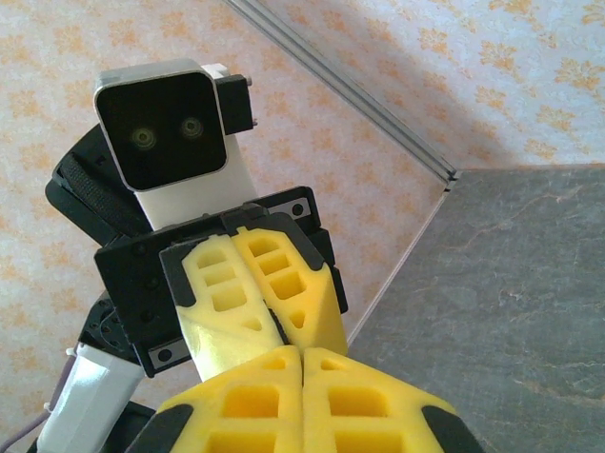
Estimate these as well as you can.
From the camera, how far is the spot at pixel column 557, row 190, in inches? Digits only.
21.8
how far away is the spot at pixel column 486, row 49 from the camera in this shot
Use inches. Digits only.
18.5
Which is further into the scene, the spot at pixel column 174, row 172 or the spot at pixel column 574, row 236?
spot at pixel column 574, row 236
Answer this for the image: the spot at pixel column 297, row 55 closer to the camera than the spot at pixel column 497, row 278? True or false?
false
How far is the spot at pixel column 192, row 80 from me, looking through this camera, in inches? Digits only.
5.3
